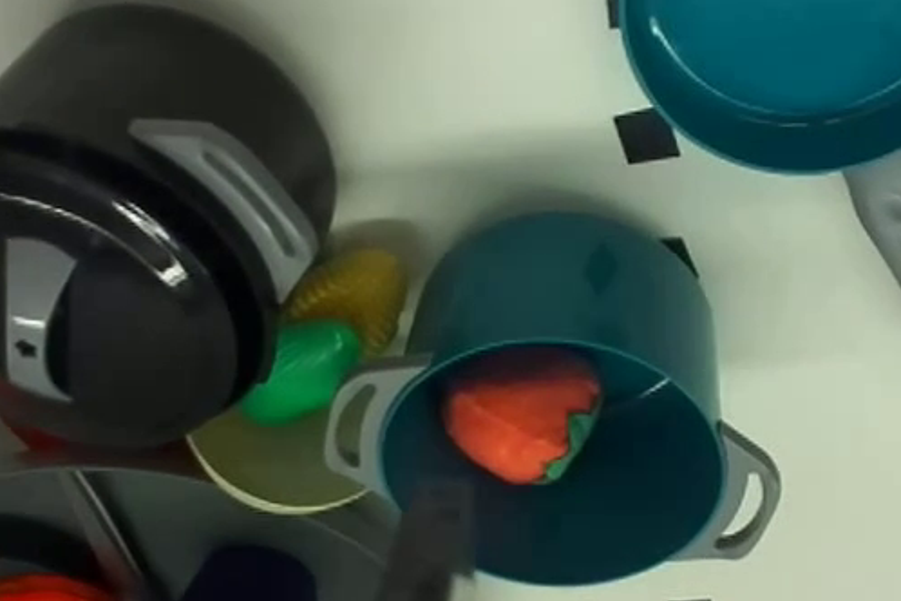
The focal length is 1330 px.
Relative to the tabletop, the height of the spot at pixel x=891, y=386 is 0.0 centimeters.
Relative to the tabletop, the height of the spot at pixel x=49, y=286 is 10.1 centimeters.
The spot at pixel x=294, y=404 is 4.7 centimeters above the tabletop.
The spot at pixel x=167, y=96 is 6.5 centimeters above the tabletop.
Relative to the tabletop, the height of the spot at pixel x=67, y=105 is 7.9 centimeters.
